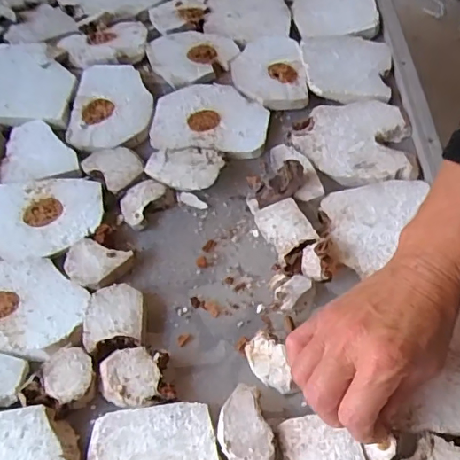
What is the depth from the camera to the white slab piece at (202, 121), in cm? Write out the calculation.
Opposite edges: (154, 112), (269, 124)
Physical size across the view: about 11.4 cm
Apparent size = sqrt((269 - 154)^2 + (124 - 112)^2) = 116 px
Focal length: about 520 px
Distance from the camera = focal length * physical size / apparent size = 520 * 11.4 / 116 = 51.1 cm
